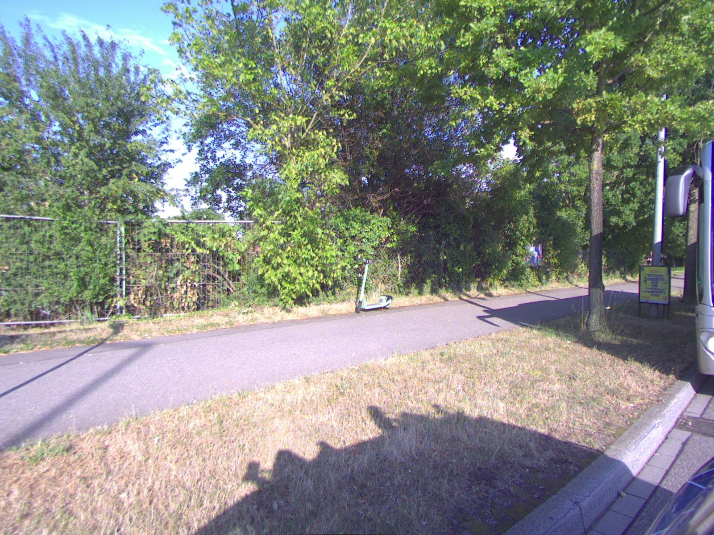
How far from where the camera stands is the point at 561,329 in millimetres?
8201

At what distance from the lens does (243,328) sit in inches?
290

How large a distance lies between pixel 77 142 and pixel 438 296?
30.1ft

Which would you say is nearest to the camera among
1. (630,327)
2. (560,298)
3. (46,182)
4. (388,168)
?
(46,182)

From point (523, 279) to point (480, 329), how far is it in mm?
9474

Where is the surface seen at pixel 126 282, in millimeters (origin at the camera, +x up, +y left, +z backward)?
(-299, 4659, -8840)

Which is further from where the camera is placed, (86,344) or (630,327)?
(630,327)

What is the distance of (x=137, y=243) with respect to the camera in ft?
30.8

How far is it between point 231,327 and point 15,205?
13.9 feet

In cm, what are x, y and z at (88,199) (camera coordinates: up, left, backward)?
(119, 485, -788)

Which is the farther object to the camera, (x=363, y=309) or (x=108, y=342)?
(x=363, y=309)

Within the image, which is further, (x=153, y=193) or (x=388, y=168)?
(x=388, y=168)

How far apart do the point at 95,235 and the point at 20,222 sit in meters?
1.14

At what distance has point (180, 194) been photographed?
9.03 metres

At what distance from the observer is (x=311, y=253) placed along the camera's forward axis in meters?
9.31

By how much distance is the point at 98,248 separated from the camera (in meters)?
8.00

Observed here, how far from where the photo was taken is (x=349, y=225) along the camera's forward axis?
10.4 metres

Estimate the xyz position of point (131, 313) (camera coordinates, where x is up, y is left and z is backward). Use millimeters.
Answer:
(-851, 4359, -8479)

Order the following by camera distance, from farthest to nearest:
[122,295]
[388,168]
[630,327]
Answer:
[388,168] → [122,295] → [630,327]

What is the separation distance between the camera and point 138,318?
27.8 feet

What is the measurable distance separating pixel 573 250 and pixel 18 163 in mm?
22268

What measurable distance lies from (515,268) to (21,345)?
15.1 meters

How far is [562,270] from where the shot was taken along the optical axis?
19.8m
